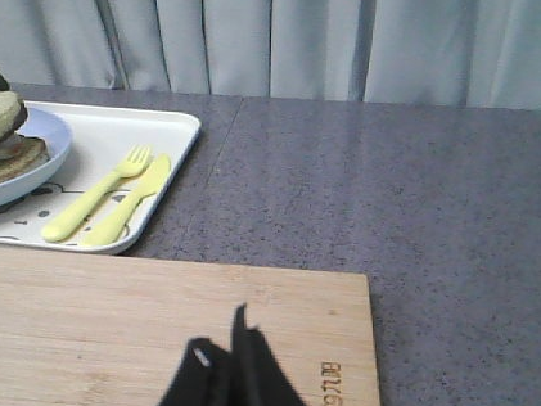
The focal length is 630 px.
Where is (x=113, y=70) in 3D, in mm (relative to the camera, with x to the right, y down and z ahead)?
(-191, -162, 761)

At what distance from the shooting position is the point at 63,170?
0.566m

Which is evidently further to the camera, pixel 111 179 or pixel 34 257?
pixel 111 179

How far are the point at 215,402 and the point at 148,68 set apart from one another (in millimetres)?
707

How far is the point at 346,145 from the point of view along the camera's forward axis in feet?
2.100

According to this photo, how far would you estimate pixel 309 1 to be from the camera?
70.3 centimetres

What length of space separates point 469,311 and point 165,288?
0.194 metres

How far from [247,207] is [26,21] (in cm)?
41.4

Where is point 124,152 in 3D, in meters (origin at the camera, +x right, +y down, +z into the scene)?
(-0.141, -0.049, 0.602)

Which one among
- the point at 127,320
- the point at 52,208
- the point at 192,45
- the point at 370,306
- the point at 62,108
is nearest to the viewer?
the point at 127,320

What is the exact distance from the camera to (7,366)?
328mm

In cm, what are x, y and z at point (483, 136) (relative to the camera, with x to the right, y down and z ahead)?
(21.5, -6.7, 66.9)

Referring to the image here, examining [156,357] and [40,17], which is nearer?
[156,357]

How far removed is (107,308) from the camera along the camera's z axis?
37.3 centimetres

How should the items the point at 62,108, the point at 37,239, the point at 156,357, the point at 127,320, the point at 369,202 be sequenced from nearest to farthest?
1. the point at 156,357
2. the point at 127,320
3. the point at 37,239
4. the point at 369,202
5. the point at 62,108

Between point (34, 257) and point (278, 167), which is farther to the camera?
point (278, 167)

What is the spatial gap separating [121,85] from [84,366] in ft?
1.669

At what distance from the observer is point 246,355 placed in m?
0.102

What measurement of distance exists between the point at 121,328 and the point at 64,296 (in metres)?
0.050

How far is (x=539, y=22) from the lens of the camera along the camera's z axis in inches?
27.09

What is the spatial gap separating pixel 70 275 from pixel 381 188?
283mm

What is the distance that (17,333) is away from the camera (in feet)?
1.153

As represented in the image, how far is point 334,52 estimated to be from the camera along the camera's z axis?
735mm
